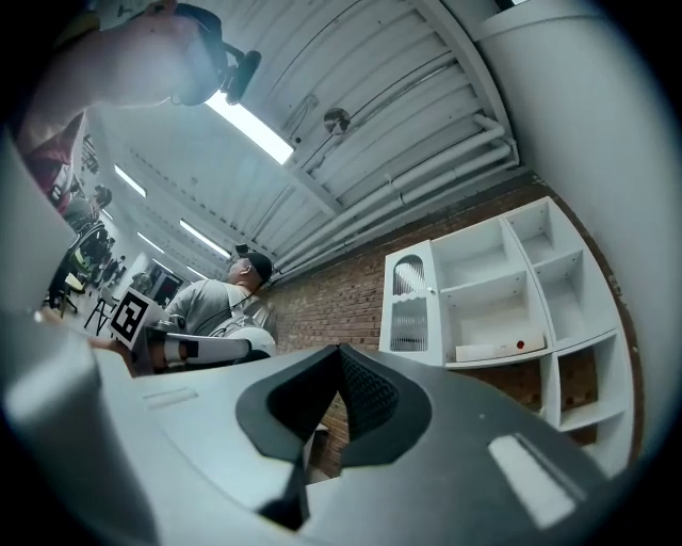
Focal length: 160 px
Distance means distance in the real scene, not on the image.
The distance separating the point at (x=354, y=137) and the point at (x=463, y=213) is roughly 1156 millimetres.
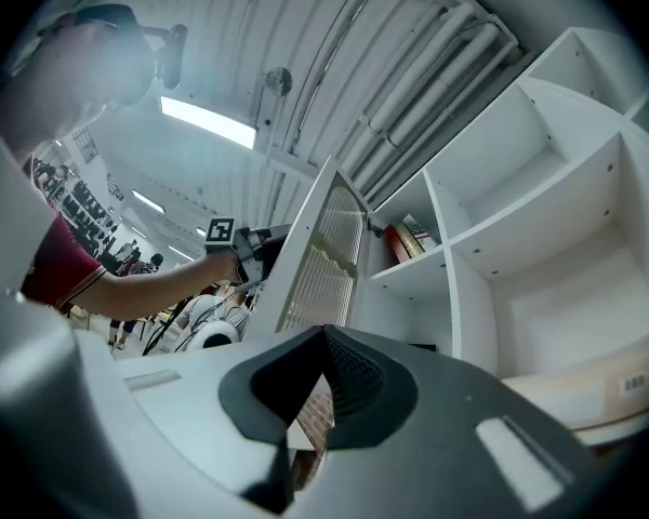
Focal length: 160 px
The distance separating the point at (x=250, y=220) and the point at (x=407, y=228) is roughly 2658 millimetres.
